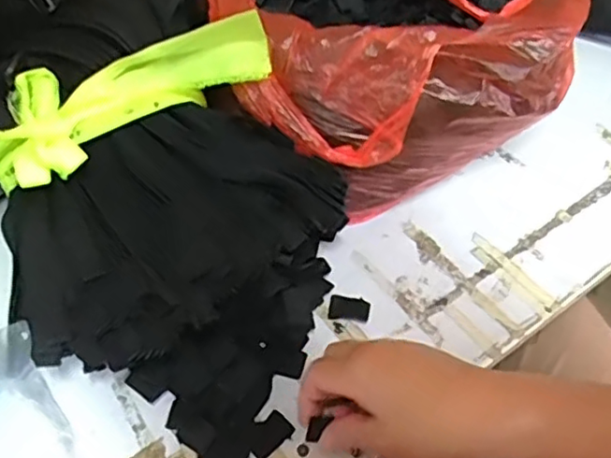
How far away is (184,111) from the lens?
1.457ft

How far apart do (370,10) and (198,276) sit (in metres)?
0.27

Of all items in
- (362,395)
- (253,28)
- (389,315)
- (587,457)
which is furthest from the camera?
(389,315)

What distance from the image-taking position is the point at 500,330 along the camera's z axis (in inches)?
17.94

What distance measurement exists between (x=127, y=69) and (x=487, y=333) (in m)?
0.31

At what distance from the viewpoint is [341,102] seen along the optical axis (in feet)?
1.41

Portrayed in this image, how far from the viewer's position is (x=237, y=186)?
0.44 metres

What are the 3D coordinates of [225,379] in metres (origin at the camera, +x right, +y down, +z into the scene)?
(-0.054, 0.102, 0.421)

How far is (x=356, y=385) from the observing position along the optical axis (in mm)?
370

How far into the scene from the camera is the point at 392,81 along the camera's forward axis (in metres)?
0.41

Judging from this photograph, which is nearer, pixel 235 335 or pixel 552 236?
pixel 235 335

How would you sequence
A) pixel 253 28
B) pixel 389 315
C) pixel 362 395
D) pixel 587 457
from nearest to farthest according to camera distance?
1. pixel 587 457
2. pixel 362 395
3. pixel 253 28
4. pixel 389 315

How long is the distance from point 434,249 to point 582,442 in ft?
0.66

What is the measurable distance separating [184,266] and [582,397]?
244 mm

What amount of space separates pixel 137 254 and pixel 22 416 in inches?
5.79

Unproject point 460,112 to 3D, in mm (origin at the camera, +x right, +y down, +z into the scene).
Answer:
(107, -80, 431)

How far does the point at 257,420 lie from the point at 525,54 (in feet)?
1.01

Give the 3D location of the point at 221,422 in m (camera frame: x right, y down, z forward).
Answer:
(-0.055, 0.127, 0.411)

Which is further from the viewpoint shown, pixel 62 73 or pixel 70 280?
pixel 62 73

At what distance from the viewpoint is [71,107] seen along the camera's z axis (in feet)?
1.36

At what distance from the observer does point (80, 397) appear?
17.20 inches

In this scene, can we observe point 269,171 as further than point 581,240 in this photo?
No

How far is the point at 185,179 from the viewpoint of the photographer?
0.43 m
